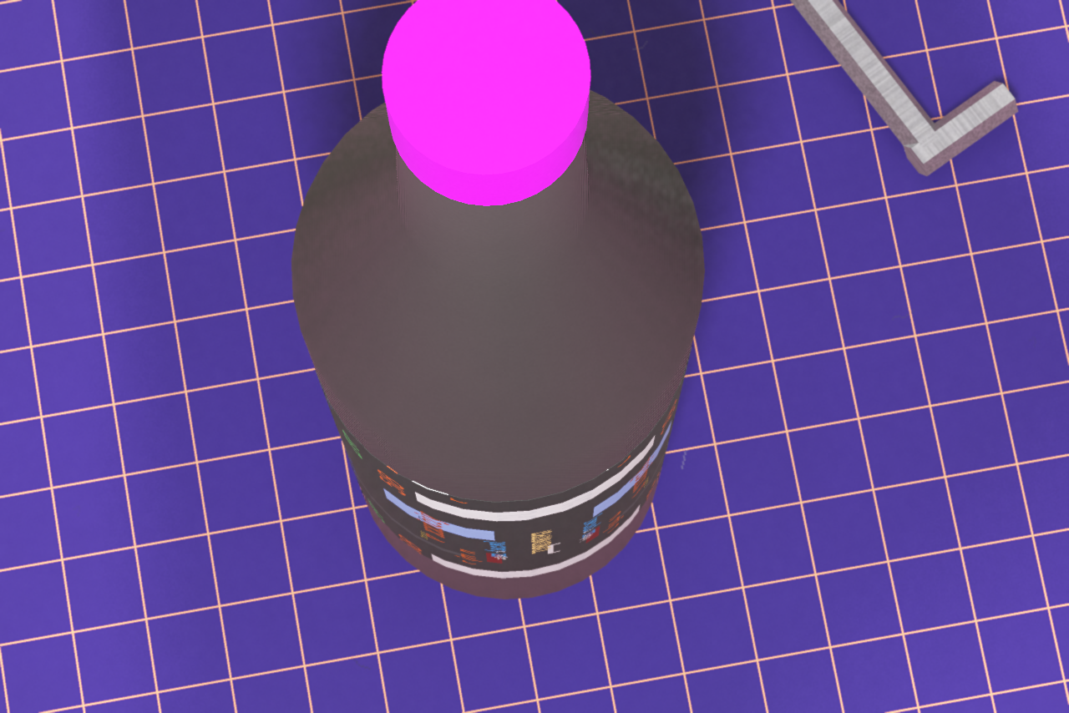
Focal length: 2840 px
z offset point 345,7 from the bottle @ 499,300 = 256 mm.
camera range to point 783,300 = 712 mm.
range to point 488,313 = 475 mm.
